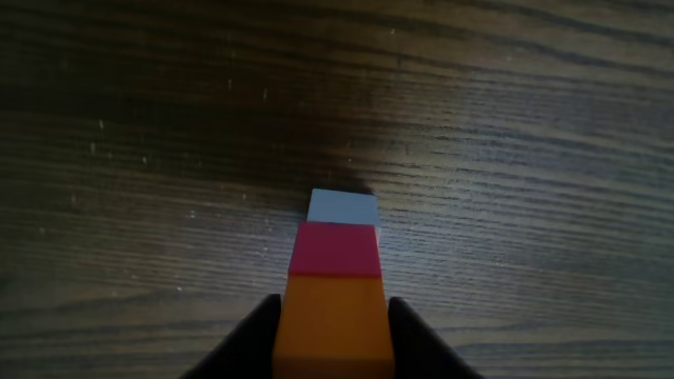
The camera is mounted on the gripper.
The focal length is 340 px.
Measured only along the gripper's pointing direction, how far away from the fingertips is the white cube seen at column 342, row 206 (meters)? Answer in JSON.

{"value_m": 0.044}

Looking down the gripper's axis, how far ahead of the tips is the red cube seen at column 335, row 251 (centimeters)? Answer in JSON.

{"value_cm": 1.3}

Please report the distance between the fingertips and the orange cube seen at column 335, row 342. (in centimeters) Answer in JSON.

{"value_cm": 2.5}

